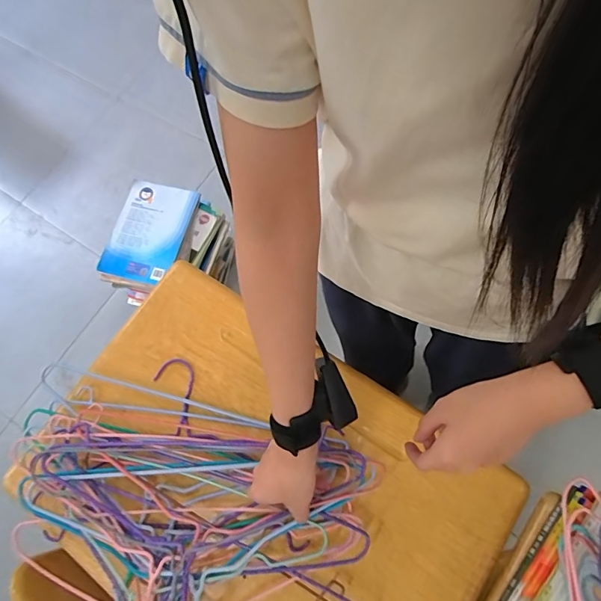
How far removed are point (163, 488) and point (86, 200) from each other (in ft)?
4.581

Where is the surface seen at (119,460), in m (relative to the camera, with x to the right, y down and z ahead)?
(-0.226, 0.200, 0.536)

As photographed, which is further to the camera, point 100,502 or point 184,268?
point 184,268

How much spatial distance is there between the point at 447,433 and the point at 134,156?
1.730 metres

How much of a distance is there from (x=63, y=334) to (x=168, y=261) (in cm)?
61.5

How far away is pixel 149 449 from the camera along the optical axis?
0.525 m

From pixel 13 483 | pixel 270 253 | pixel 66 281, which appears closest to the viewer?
pixel 270 253

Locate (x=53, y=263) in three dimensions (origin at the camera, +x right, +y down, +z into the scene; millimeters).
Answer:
(-879, -132, 1521)

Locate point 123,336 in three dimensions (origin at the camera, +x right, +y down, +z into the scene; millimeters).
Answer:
(-264, 53, 637)

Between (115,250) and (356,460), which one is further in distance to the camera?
(115,250)

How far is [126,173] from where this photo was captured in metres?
1.708

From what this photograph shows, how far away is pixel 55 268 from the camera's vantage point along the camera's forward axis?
59.79 inches

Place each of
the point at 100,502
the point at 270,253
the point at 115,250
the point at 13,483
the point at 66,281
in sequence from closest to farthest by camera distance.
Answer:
the point at 270,253, the point at 100,502, the point at 13,483, the point at 115,250, the point at 66,281

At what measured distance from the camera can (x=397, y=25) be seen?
17.3cm

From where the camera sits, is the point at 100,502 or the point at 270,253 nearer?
the point at 270,253

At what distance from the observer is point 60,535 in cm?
54.7

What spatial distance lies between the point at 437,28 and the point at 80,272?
160.8cm

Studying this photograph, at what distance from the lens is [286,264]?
335 millimetres

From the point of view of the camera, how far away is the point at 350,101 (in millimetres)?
220

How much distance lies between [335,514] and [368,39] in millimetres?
493

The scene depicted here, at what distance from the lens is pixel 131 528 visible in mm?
511

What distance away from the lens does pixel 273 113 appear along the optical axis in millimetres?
239

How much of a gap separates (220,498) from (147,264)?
0.763 meters
